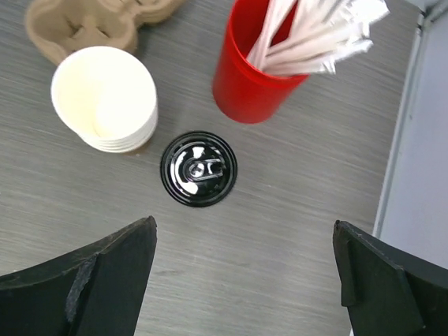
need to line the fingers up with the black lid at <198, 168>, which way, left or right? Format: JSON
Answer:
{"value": "left"}
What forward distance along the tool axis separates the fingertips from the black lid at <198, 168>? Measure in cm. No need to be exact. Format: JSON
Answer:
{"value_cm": 18}
